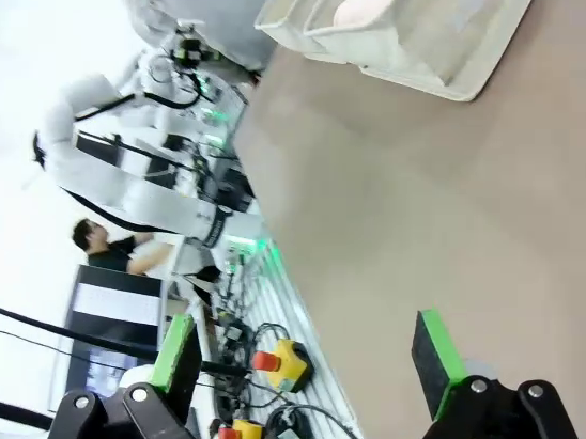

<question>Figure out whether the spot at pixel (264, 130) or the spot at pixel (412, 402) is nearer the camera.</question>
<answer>the spot at pixel (412, 402)</answer>
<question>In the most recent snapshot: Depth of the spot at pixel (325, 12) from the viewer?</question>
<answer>520 mm</answer>
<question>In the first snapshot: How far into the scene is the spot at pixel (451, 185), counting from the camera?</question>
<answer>343 mm</answer>
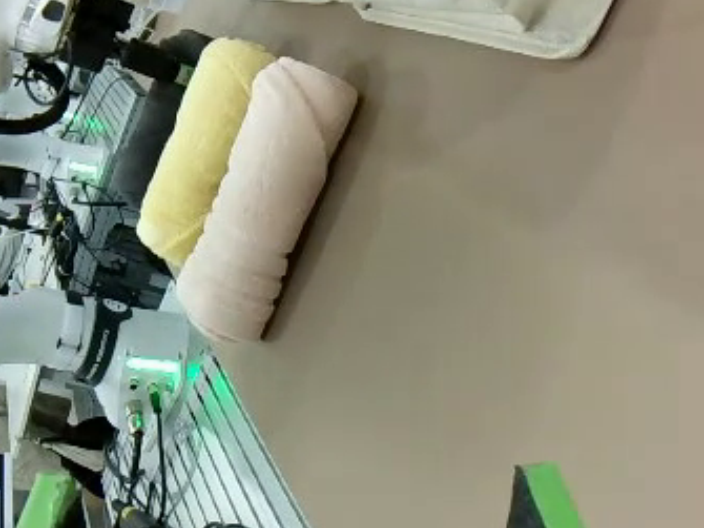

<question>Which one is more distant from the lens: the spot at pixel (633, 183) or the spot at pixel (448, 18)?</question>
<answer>the spot at pixel (448, 18)</answer>
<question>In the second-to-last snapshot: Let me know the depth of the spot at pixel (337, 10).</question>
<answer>514 mm</answer>
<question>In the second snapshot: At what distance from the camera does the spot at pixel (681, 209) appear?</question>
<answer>300 mm</answer>
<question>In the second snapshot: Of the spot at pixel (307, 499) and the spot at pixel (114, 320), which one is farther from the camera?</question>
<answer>the spot at pixel (114, 320)</answer>
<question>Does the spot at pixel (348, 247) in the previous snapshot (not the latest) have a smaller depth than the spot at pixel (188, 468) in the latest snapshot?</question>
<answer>yes</answer>
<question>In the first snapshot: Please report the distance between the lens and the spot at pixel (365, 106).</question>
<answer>536 mm</answer>
